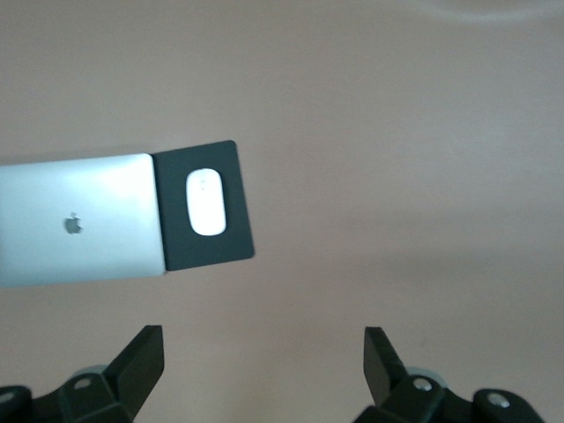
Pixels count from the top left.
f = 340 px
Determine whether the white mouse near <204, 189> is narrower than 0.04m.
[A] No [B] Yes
A
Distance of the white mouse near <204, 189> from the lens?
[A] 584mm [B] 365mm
A
